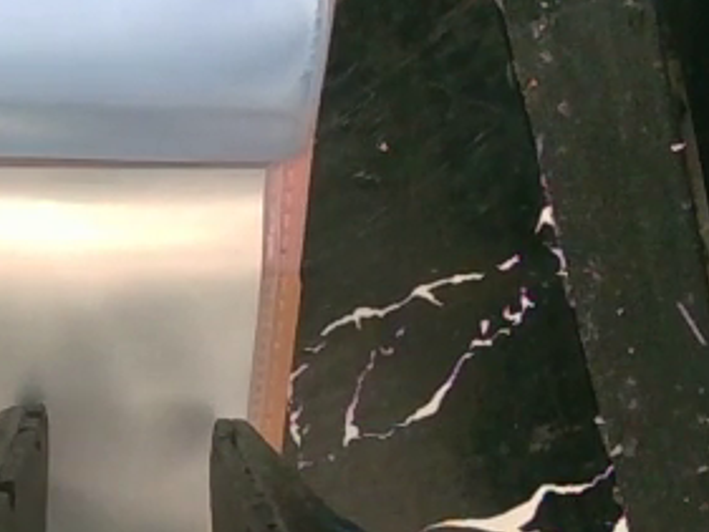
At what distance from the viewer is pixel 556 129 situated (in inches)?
6.73

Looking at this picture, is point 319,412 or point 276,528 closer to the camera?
point 276,528

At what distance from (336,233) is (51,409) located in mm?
47

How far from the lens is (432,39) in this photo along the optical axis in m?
0.156

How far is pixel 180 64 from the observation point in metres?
0.130

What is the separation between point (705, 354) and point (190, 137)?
4.05 inches

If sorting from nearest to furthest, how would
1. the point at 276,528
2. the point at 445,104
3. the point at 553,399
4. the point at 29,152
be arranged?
the point at 276,528, the point at 29,152, the point at 445,104, the point at 553,399

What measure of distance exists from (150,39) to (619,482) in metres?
0.111

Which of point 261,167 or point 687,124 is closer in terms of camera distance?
point 261,167

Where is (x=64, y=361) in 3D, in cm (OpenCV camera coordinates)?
(-3.9, 1.3, 14.2)

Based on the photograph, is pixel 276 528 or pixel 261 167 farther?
pixel 261 167

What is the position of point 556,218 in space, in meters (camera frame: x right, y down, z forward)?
(0.029, -0.007, 0.172)

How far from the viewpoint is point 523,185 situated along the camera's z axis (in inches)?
6.61

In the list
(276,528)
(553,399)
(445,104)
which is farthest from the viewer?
(553,399)

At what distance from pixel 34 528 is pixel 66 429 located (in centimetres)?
2.0

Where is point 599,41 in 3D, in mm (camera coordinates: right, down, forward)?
(35, -33, 174)

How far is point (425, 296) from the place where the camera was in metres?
0.166

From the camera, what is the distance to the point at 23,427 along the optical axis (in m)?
0.131

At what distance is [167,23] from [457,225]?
2.24 inches

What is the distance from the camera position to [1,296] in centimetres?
13.6

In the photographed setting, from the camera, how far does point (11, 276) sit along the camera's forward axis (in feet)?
0.447

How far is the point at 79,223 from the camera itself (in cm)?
13.8

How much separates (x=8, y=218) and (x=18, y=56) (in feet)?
0.071
